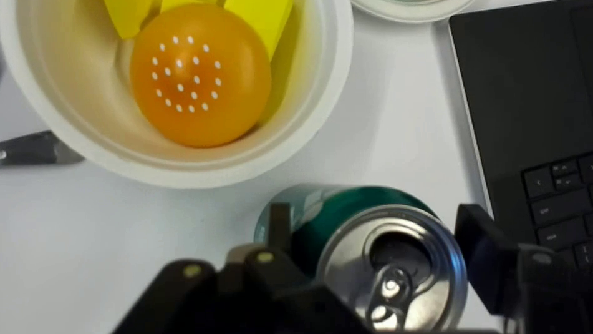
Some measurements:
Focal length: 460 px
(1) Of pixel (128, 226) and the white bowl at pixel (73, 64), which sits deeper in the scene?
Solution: pixel (128, 226)
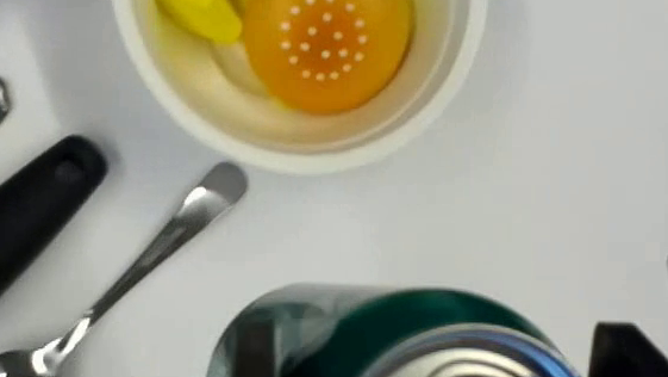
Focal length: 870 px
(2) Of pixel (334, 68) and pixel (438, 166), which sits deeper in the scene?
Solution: pixel (438, 166)
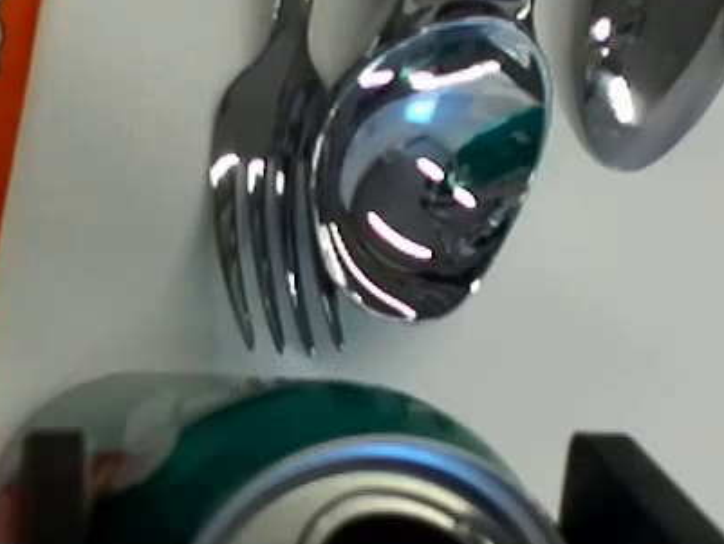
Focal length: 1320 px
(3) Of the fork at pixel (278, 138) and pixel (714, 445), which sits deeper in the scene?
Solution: pixel (714, 445)
